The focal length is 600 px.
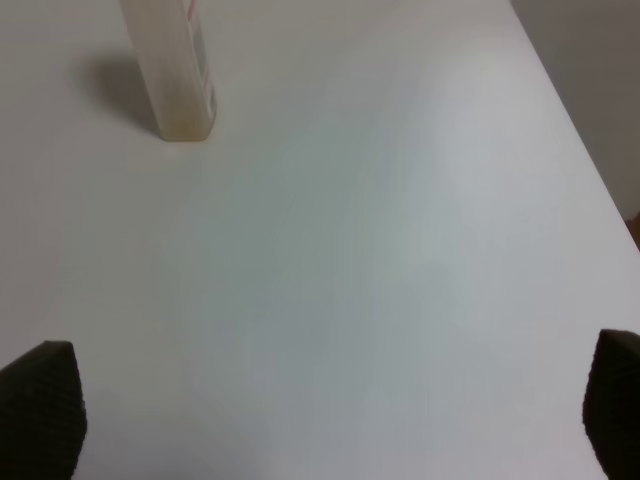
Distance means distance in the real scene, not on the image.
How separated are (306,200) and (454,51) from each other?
234 millimetres

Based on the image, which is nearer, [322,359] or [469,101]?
[322,359]

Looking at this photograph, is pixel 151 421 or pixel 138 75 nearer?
pixel 151 421

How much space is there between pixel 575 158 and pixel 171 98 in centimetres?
31.7

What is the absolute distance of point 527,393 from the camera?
1.150ft

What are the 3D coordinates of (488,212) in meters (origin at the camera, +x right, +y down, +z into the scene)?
(0.123, -0.020, 0.442)

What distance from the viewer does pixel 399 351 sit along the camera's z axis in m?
0.37

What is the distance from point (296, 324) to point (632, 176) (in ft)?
3.63

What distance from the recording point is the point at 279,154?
1.572 ft

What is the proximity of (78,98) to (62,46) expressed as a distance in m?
0.08

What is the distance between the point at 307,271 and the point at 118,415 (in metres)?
0.14

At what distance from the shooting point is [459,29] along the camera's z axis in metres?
0.59

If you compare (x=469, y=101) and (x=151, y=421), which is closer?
(x=151, y=421)

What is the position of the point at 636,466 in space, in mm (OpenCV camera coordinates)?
(56, 40, 107)

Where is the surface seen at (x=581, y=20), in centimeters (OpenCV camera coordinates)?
(41.3, -34.7, 96.9)

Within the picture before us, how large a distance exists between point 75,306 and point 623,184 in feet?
3.93

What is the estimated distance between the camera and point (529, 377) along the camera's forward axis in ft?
1.17

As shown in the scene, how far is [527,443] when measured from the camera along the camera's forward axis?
332mm

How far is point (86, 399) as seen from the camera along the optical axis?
34.4 centimetres

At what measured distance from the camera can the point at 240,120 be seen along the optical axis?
1.658 ft

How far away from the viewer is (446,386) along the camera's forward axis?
35.2 centimetres
